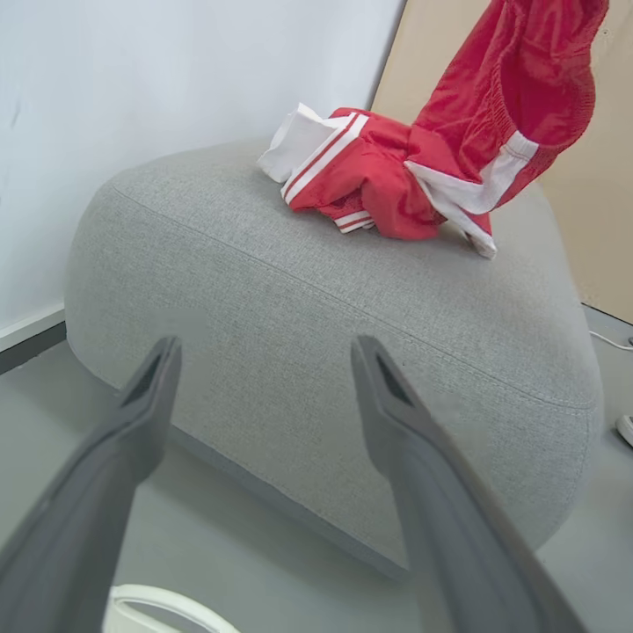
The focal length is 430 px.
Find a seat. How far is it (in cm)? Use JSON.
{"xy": [315, 309], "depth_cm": 36.2}
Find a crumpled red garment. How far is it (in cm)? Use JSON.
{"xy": [350, 171], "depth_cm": 36.7}
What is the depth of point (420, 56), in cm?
121.3
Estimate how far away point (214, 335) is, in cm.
39.1
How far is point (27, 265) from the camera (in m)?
0.542
